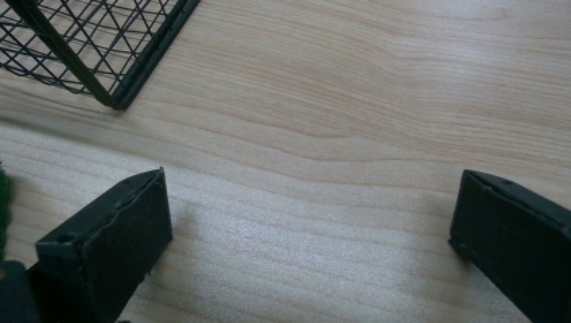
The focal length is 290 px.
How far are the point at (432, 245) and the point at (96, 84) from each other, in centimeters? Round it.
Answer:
13 cm
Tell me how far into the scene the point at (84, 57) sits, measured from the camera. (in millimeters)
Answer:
131 mm
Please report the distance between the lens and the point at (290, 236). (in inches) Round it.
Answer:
4 in
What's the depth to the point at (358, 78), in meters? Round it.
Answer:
0.13 m
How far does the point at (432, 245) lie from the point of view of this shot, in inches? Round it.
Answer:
4 in
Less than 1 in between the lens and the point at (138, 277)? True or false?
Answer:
false
